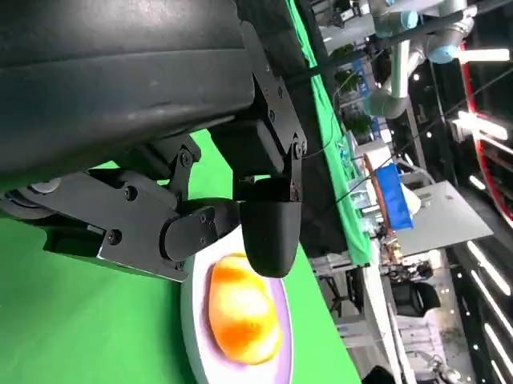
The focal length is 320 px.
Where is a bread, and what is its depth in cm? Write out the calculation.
Position in the image: (243, 316)
Endpoints: (223, 258), (258, 363)
Size in the image = √((258 − 223)² + (363 − 258)²) = 111 px
Physical size ≈ 9.6 cm
Distance = focal length × physical size / size in the image = 320 × 9.6 / 111 = 27.7 cm
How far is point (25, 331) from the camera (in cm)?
14.1
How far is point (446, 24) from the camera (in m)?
0.813
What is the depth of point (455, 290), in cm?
517.0
